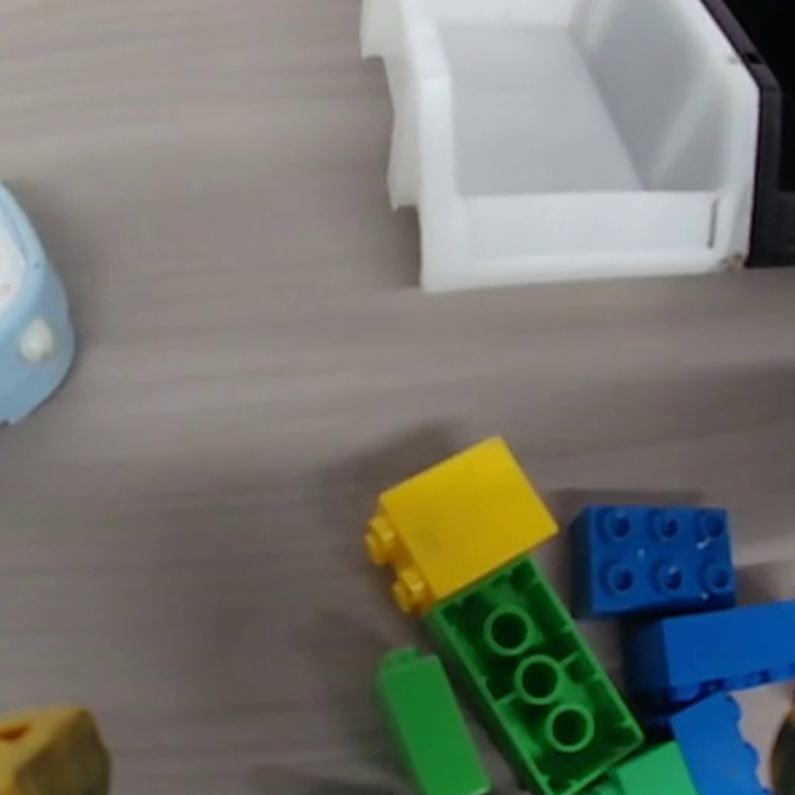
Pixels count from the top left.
(1) To blur out the part of the white bin @ 579,108 for privacy, which half of the image can stay sharp, left or right?
Solution: Left
(2) Which side of the frame, right or left, is free of the white bin @ 579,108?
Solution: Left
